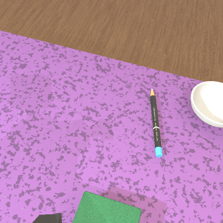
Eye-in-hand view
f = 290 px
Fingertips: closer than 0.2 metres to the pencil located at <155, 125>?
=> nope
